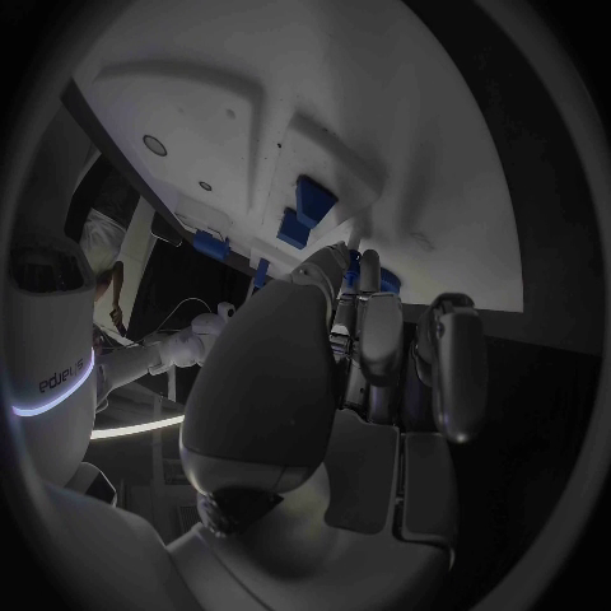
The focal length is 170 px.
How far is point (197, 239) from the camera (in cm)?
25.5
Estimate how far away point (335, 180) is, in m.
0.077
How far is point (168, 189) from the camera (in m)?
0.154
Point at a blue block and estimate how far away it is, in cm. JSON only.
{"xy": [315, 200], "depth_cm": 8.5}
